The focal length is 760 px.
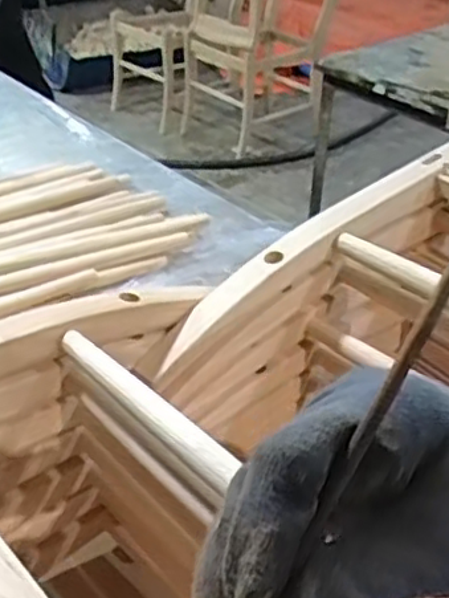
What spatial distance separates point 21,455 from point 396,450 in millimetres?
508

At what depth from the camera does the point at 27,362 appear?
0.588 metres

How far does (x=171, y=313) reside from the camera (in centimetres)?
67.6

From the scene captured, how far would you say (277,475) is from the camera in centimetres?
19.0

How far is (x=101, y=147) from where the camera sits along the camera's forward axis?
161.2 cm

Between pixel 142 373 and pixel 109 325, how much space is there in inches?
2.01

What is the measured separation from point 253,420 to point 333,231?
206mm

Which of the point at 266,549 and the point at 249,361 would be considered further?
the point at 249,361

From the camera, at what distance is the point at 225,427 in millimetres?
757

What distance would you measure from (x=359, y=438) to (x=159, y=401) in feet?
1.151

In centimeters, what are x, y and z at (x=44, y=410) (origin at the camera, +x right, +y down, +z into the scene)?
(-15.3, 9.5, 64.0)

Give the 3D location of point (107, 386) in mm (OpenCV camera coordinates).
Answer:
(-86, 64, 554)

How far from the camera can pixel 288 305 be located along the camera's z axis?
74.4cm

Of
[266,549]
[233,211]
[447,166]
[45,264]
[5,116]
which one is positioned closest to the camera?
[266,549]

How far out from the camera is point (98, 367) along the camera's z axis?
1.874 feet

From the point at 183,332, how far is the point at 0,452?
18.7cm

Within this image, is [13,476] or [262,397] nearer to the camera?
[13,476]

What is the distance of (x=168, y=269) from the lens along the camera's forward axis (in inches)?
43.17

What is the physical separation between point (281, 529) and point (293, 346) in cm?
58.9

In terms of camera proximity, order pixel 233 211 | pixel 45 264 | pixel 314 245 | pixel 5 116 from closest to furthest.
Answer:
pixel 314 245
pixel 45 264
pixel 233 211
pixel 5 116

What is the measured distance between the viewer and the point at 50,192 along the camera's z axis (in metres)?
1.280

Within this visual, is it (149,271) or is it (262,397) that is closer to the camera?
(262,397)

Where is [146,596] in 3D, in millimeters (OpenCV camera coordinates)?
(-76, 290, 727)
